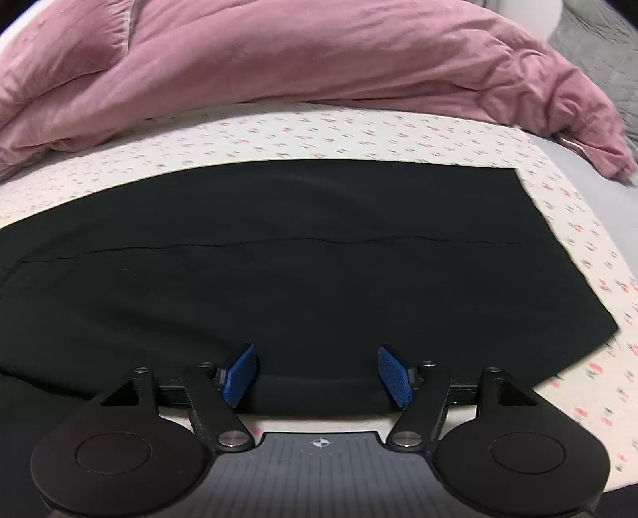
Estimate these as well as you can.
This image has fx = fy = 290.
What distance is there between point (111, 75) and the black pants at (278, 259)? Tell me briefly.
Answer: Roughly 438 millimetres.
Which is more close to camera, the black pants at (278, 259) or the pink duvet at (278, 55)? Tell me briefly.
Answer: It looks like the black pants is nearer.
Depth estimate for point (111, 75), please. Tell me briefly.
Answer: About 282 millimetres from the camera.
Need to know how much deeper point (413, 66) is than point (266, 394). Tell me briefly.
Answer: 204 millimetres behind.
Can you estimate how far the pink duvet at (278, 55) is from point (209, 423)? Tell me briefly.
Answer: Somewhere around 415 millimetres.
